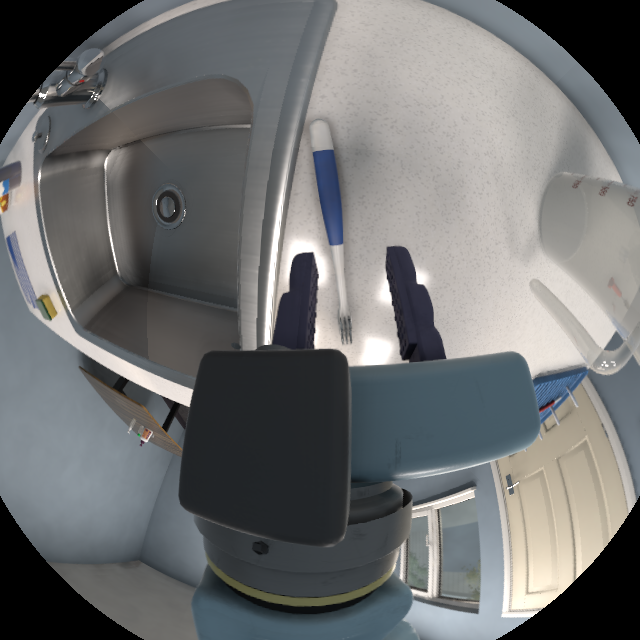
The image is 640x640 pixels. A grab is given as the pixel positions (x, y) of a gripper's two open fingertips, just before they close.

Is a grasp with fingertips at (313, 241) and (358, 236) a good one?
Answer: Yes

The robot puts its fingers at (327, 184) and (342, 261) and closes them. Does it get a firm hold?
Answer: No

